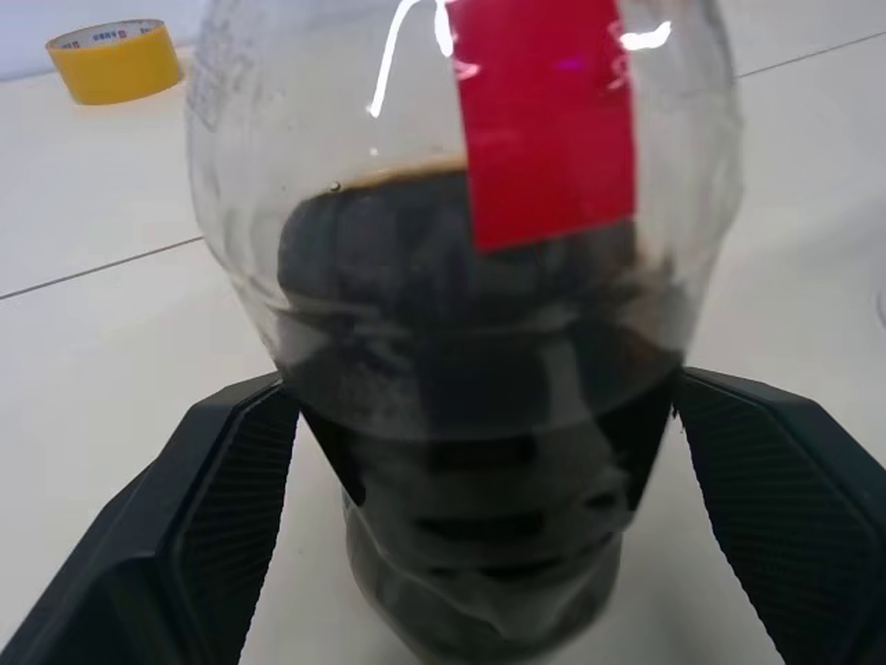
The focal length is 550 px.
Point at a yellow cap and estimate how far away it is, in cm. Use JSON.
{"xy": [125, 61], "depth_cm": 39.8}
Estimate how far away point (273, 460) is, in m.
0.082
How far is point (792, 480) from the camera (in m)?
0.069
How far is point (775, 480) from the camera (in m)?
0.072
